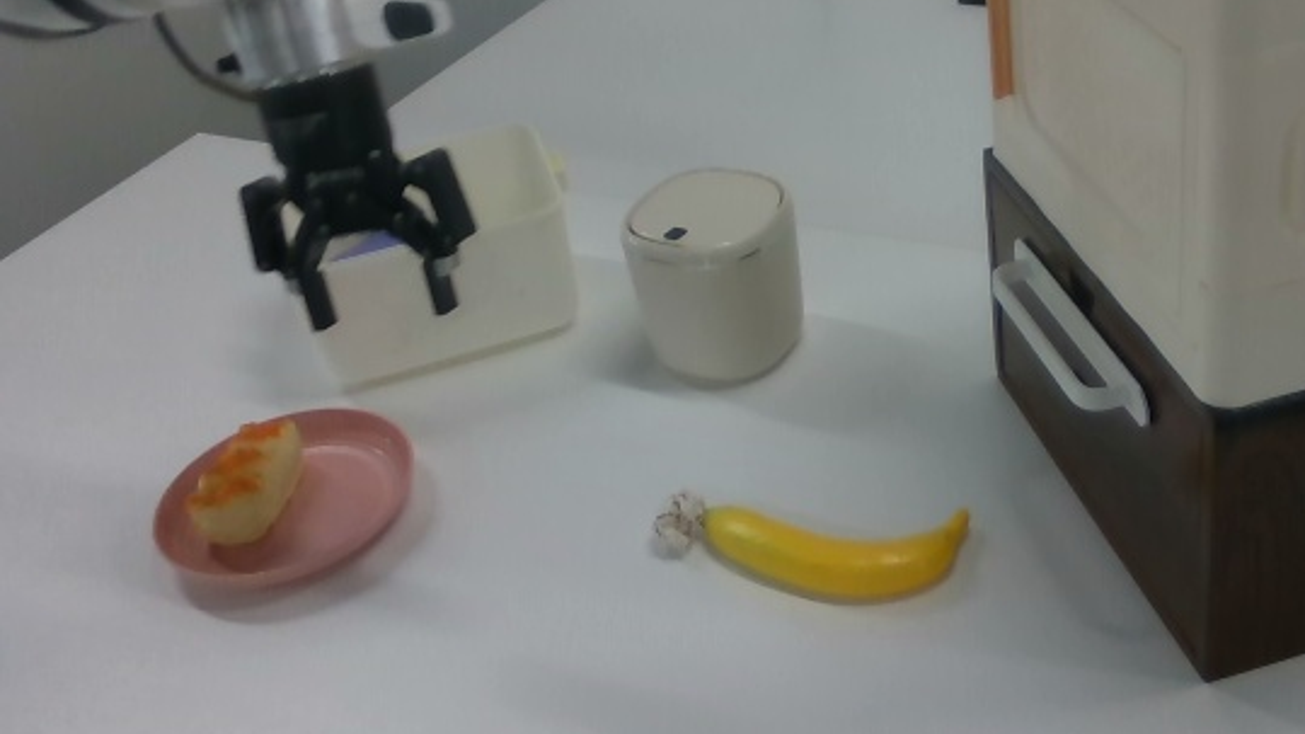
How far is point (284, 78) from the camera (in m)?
0.896
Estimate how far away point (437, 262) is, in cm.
94.0
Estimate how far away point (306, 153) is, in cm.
90.3
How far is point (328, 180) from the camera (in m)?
0.936
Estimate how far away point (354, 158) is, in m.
0.923
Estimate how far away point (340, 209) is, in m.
0.940
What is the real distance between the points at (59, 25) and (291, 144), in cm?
14.2
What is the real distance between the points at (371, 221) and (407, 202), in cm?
3.1
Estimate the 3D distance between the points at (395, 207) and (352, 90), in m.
0.081
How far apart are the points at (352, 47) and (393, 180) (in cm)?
8.6
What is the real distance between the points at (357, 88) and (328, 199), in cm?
7.8
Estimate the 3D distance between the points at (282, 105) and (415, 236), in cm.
11.2
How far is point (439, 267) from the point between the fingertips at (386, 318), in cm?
6.2
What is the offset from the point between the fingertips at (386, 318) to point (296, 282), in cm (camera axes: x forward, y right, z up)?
0.0, -5.9, 2.4
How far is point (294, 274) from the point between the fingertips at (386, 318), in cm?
6.5
